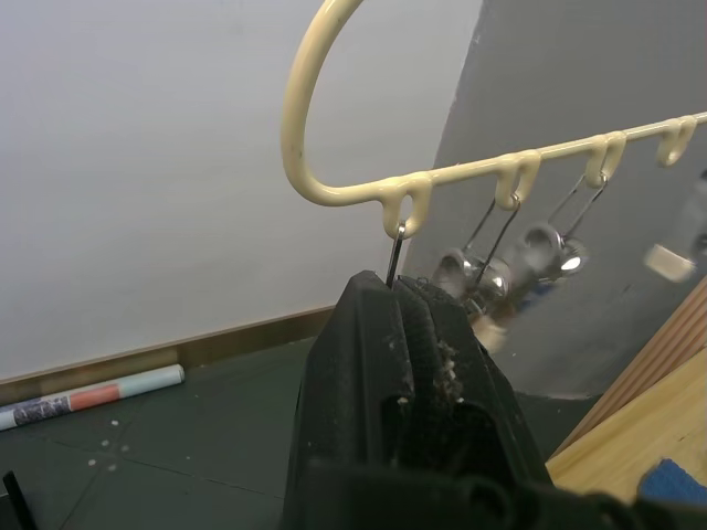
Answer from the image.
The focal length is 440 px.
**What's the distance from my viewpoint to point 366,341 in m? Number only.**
0.069

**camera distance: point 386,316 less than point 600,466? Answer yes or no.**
yes

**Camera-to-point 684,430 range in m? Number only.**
0.386

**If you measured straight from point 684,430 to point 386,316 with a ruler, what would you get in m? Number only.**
0.449

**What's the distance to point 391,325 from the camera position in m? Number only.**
0.072

